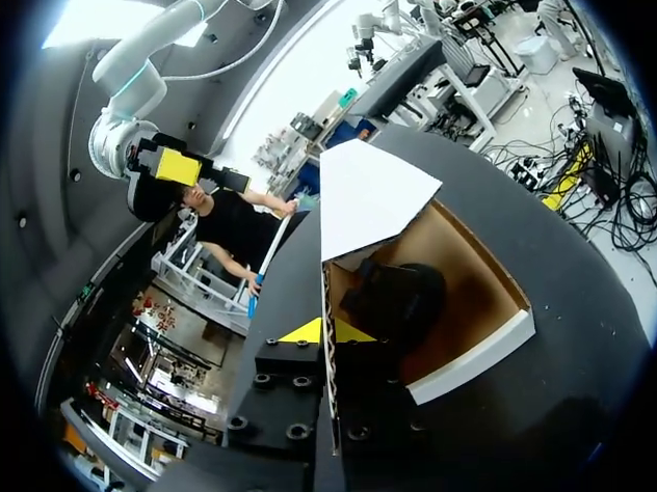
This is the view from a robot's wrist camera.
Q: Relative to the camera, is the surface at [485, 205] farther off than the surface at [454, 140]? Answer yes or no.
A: no
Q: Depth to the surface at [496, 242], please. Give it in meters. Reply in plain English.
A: The surface at [496, 242] appears at a camera distance of 0.13 m.
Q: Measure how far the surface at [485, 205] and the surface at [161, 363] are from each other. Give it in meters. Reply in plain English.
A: The real-world distance between the surface at [485, 205] and the surface at [161, 363] is approximately 5.88 m.
